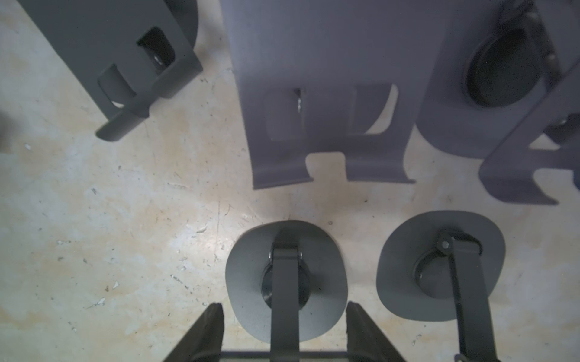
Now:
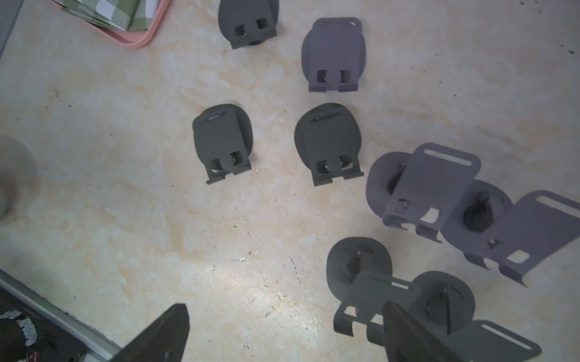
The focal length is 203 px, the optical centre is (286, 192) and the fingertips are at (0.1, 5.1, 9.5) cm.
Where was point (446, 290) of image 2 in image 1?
[448, 245]
